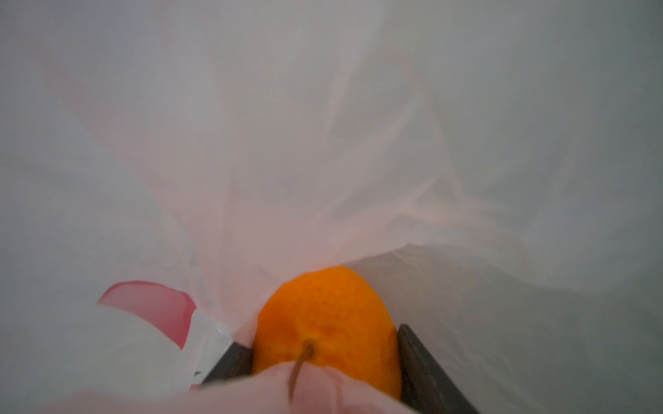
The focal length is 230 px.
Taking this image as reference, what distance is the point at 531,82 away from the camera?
0.140m

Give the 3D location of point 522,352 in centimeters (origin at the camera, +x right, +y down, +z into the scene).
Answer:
(9.2, 6.4, 10.8)

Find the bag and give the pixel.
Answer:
(323, 144)

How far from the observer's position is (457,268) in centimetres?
12.8

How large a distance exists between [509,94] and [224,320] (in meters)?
0.228

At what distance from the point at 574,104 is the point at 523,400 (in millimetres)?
144

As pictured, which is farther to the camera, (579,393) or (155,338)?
(155,338)

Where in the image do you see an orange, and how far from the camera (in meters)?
[323, 311], 0.084 meters

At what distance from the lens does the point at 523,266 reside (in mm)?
117

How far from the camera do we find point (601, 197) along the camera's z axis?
0.112m

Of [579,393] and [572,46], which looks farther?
[572,46]

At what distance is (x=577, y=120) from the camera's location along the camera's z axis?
0.125 meters

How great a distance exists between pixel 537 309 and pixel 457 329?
37 millimetres

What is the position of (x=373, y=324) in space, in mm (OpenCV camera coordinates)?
(17, 41, 86)

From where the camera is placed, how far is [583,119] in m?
0.124

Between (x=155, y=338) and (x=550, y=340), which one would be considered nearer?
(x=550, y=340)

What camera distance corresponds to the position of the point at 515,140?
13.4cm

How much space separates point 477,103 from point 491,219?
0.236ft

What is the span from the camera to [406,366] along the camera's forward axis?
78 millimetres
